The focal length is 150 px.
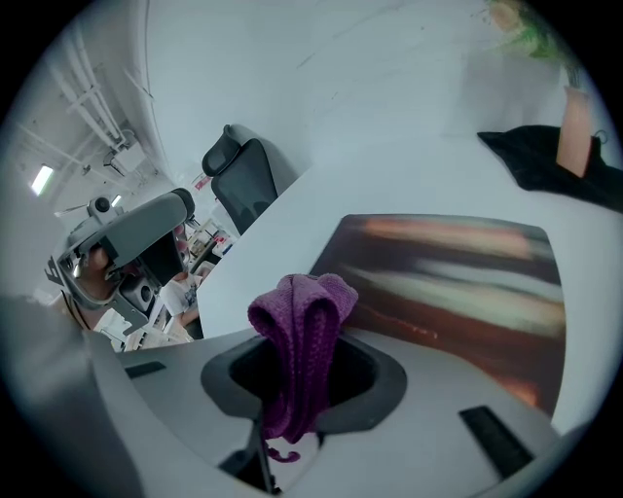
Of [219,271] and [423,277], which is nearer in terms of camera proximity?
[423,277]

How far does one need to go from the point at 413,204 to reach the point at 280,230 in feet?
0.777

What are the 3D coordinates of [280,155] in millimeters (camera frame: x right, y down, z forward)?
(-136, -421, 584)

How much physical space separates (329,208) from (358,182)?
0.085 metres

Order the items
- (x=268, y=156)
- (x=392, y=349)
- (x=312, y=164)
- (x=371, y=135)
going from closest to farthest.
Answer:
(x=392, y=349)
(x=371, y=135)
(x=312, y=164)
(x=268, y=156)

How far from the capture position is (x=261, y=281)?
0.217m

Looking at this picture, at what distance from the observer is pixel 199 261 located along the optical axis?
735 millimetres

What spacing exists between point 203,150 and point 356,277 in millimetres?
1386

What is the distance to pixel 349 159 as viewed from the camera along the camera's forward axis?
1.261 feet

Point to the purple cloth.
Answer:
(299, 336)

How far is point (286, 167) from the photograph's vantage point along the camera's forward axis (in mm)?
629

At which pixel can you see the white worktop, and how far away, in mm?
(282, 242), 260 mm

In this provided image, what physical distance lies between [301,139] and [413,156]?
0.407 m

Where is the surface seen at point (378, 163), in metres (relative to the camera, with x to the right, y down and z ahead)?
(0.147, -0.187, 0.280)

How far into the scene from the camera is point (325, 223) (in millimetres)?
230

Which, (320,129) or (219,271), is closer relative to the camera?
(219,271)

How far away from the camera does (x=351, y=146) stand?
40.2 centimetres

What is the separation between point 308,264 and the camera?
0.618 ft

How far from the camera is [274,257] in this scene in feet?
0.795
